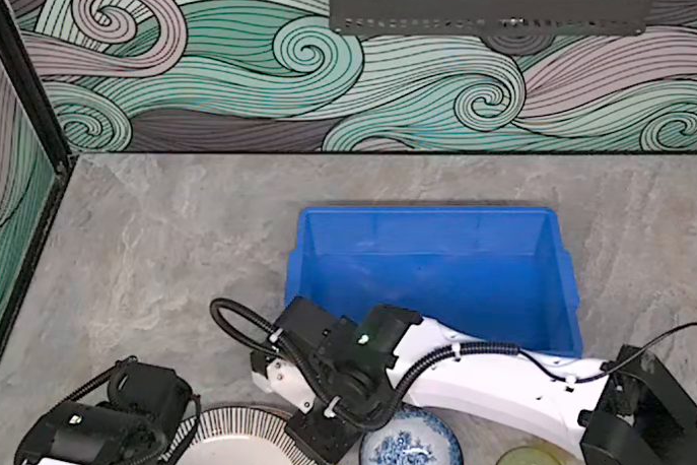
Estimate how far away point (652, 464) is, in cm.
50.8
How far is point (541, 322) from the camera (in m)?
1.03
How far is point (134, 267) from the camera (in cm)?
109.0
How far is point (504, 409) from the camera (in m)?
0.57
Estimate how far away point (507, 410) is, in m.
0.57
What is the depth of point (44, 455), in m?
0.54
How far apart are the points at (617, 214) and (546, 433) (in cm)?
66.8
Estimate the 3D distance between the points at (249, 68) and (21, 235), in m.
0.45
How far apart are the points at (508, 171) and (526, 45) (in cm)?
20.8
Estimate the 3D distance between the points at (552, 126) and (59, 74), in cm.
79.9
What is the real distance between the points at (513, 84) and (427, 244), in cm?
30.6
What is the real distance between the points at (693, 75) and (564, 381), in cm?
79.6
